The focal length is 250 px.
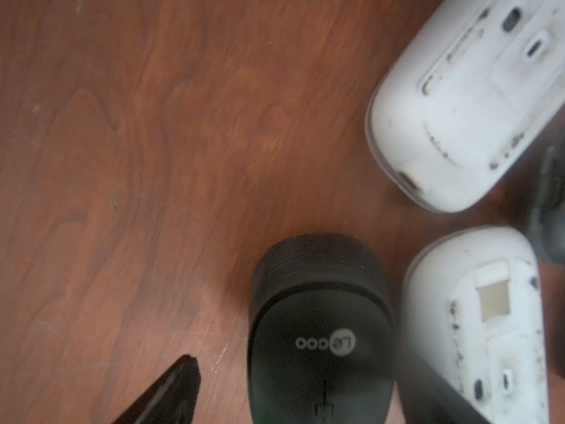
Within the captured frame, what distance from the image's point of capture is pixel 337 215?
0.110 meters

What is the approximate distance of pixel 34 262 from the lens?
0.120 m

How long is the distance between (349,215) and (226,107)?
6.9 centimetres

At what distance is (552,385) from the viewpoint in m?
0.112

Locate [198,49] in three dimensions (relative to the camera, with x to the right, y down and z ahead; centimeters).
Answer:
(-3.4, -6.3, 10.7)

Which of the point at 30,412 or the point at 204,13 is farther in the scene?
the point at 30,412

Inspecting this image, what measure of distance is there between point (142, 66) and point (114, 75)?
0.040ft

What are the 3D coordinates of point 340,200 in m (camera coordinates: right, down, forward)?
(0.026, -0.005, 0.109)

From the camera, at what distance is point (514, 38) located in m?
0.075

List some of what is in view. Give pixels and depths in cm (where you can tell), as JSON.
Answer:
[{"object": "white mouse", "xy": [487, 318], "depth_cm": 8.5}, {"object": "black mouse", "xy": [319, 338]}]

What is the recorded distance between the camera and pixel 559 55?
75 millimetres

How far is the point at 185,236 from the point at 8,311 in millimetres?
90

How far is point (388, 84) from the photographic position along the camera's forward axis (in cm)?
8.1

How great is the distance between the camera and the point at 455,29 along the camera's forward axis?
7.6 centimetres

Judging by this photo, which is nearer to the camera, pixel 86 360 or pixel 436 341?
pixel 436 341

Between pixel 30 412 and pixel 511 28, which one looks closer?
pixel 511 28

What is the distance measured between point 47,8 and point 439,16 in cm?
15.0

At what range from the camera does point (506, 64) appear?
7.5 centimetres
